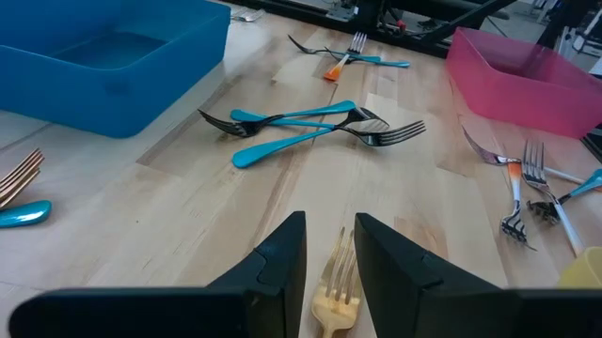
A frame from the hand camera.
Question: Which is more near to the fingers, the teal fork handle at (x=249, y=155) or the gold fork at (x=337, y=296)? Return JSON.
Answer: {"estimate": "gold fork"}

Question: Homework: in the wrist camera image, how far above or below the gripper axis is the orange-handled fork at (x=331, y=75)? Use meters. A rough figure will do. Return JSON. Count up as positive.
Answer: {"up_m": 0.04}

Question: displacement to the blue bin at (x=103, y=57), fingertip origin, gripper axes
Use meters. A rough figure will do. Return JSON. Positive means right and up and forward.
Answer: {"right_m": -0.27, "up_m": 0.06, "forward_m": 0.31}

